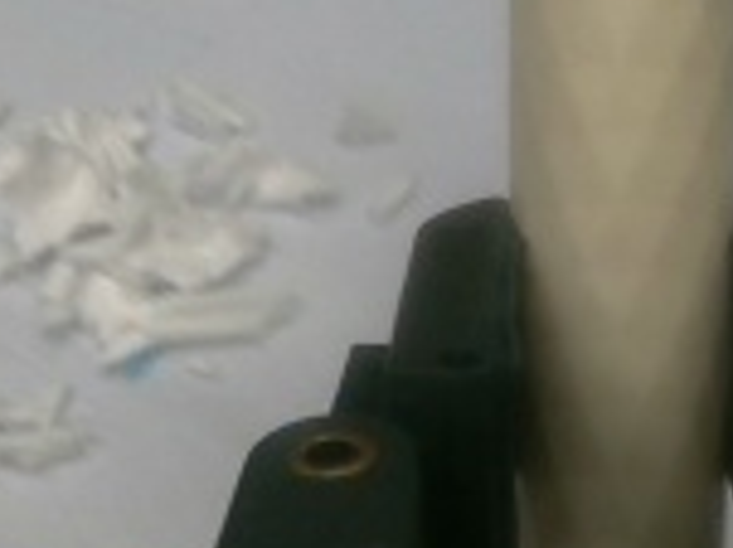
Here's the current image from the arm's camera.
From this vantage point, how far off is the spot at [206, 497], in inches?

~9.9 in

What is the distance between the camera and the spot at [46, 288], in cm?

~29.9 cm

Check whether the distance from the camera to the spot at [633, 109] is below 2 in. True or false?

false

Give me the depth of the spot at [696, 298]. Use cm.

~8.9 cm

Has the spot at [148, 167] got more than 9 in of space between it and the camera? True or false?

true

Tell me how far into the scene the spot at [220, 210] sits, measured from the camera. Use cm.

~31.5 cm

